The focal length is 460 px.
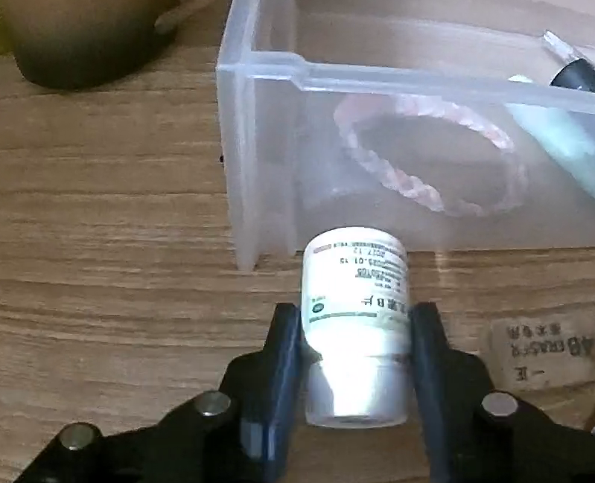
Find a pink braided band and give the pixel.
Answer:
(433, 161)

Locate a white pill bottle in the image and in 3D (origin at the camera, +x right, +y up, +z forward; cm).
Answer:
(357, 310), at (1.4, -1.7, 10.9)

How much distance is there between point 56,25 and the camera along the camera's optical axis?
15.0 cm

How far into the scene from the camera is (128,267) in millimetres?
143

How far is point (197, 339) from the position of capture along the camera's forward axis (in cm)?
13.2

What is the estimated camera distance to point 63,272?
141mm

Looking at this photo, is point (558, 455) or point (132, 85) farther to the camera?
point (132, 85)

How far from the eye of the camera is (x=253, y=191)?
112 mm

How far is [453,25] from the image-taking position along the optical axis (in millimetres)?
228

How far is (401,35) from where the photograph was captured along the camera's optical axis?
0.218 meters

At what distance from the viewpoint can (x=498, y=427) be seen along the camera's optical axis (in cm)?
7.0

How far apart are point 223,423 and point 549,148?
0.320 ft

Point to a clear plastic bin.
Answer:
(277, 139)

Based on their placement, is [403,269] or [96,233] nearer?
[403,269]

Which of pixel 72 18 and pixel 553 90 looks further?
pixel 72 18

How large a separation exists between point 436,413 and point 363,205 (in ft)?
0.200

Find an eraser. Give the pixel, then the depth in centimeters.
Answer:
[545, 351], 12.2 centimeters

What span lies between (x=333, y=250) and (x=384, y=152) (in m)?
0.032

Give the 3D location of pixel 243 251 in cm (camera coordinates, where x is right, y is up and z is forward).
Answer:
(-1.6, -0.3, 13.7)

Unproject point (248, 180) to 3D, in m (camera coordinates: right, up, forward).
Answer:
(-0.012, 0.014, 0.107)

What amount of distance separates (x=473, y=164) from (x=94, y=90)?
0.543 ft
